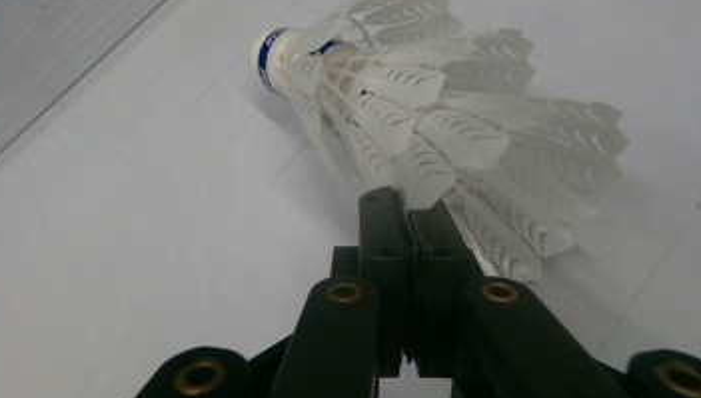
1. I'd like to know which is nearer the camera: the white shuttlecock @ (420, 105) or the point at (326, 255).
white shuttlecock @ (420, 105)
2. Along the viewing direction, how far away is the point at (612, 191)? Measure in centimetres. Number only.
13.0
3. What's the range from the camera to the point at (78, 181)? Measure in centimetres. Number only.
19.5
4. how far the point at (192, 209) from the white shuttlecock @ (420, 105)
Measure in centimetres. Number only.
10.7
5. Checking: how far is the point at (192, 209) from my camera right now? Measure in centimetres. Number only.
17.2
